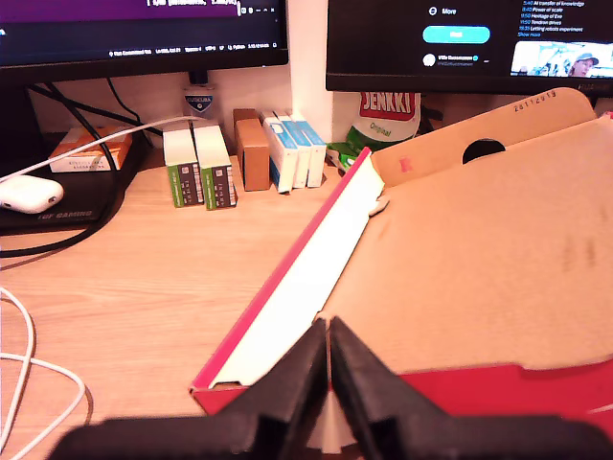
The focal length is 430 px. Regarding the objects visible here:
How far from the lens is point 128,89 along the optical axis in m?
0.562

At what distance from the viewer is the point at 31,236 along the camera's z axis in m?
0.405

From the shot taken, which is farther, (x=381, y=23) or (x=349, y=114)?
(x=349, y=114)

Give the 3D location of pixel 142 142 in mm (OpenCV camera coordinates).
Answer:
(-233, -129, 578)

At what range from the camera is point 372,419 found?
7.6cm

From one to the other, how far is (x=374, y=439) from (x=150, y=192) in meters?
0.476

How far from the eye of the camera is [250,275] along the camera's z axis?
0.364 m

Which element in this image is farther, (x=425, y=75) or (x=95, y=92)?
(x=95, y=92)

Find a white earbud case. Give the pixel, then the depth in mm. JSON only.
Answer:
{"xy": [31, 195], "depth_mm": 418}

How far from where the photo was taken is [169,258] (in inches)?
15.07

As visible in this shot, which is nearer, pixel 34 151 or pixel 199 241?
pixel 199 241

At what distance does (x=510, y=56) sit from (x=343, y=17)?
0.174 m

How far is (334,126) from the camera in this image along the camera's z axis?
60.6 centimetres

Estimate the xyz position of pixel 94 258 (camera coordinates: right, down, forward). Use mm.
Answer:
(-195, 17, 382)

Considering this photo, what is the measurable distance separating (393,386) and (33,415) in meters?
0.251

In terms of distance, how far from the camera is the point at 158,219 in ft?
1.444

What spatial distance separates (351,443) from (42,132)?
25.01 inches

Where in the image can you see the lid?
(479, 249)

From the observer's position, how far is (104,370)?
278 millimetres
